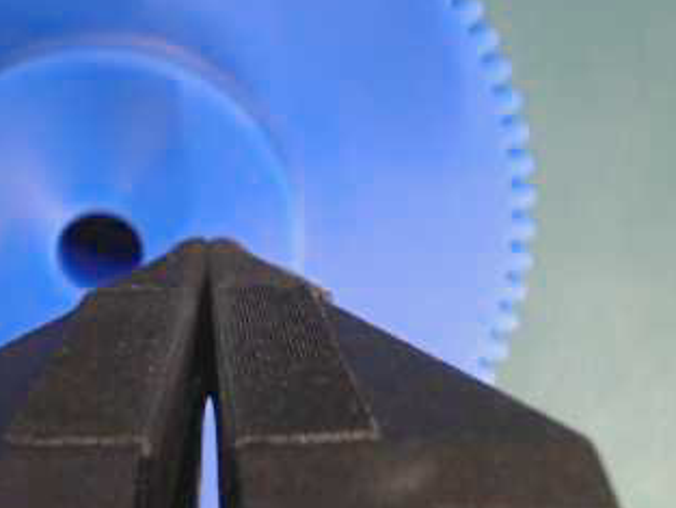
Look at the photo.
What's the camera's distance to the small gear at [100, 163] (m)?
Looks like 0.182 meters.
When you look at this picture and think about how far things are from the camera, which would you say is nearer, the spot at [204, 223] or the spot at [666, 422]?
The spot at [204, 223], I think.
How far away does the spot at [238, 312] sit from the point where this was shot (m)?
0.131 meters or so.
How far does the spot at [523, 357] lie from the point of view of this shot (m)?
Roughly 0.228 meters.
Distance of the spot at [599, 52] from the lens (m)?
Around 0.214 meters.
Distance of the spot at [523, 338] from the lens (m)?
About 0.227 meters from the camera.
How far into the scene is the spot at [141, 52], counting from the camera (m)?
About 0.180 meters from the camera.
